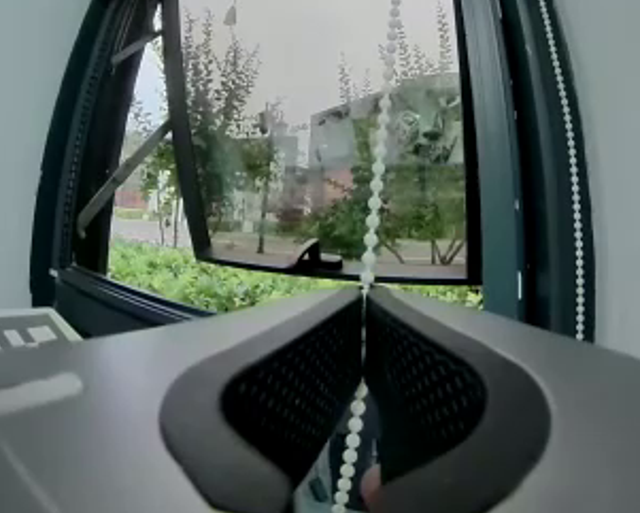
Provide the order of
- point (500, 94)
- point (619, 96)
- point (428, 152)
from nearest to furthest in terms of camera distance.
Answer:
point (619, 96) → point (500, 94) → point (428, 152)

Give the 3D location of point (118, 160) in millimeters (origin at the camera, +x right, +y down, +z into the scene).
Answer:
(-432, -171, 621)

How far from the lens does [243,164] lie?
2.215ft

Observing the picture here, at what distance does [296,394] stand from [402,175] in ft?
1.713

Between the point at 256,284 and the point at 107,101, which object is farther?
the point at 256,284

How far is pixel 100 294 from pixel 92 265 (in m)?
0.206

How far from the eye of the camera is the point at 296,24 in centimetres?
49.7

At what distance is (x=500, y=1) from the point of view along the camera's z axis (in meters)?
0.223

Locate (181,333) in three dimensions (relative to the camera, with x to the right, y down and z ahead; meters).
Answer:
(-0.034, 0.020, 0.084)

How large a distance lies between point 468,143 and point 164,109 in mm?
673

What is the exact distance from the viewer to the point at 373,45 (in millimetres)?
466

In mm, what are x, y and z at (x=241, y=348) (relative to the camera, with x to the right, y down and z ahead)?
(-18, 22, 79)

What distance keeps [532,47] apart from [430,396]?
266mm

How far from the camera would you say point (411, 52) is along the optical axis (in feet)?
1.463

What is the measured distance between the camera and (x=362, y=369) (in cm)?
12.1

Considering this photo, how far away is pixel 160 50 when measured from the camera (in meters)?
0.612

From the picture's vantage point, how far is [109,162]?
0.606m

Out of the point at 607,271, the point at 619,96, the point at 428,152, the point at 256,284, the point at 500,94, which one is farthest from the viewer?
the point at 256,284

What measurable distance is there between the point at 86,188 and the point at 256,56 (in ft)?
1.408

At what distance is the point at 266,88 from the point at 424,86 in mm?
313

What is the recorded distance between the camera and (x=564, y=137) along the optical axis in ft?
0.620

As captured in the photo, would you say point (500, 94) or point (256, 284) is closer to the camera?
point (500, 94)

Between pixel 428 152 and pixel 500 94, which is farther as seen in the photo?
pixel 428 152
